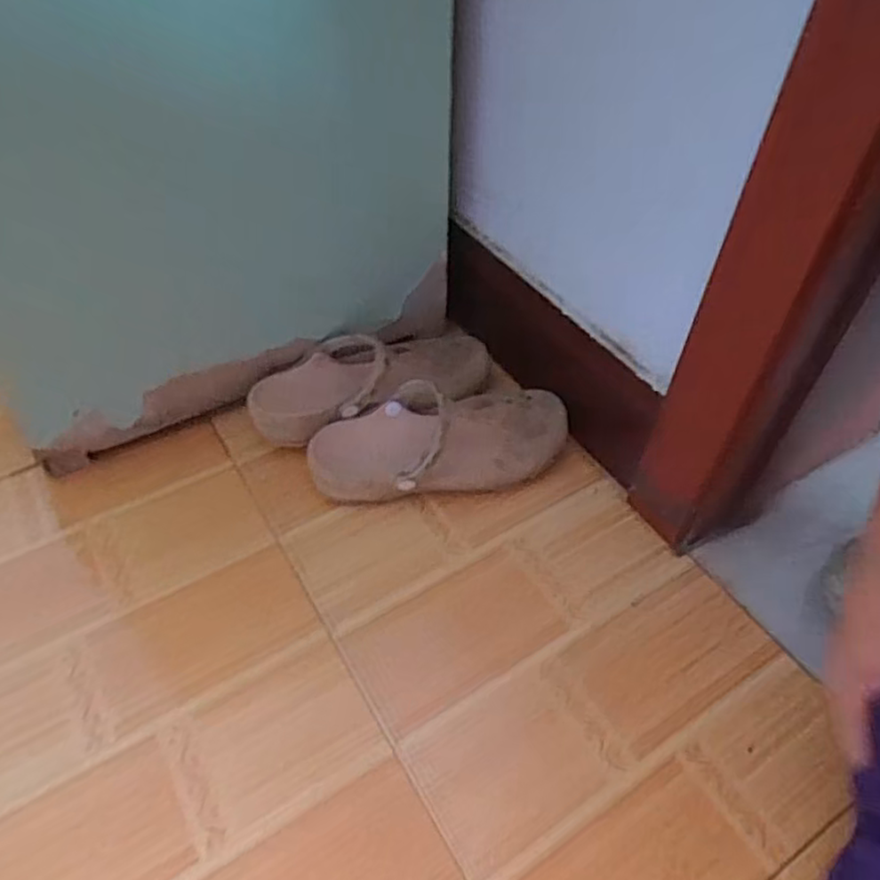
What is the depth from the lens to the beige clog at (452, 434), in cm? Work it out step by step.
Opposite edges: (306, 452), (568, 424)
Actual size across the line of sight ~ 24.9 cm
Size in pixels = sqrt((568 - 306)**2 + (452 - 424)**2) = 263 px
Focal length ~ 680 px
Distance from the camera = focal length * actual size / size in pixels = 680 * 24.9 / 263 = 64.4 cm
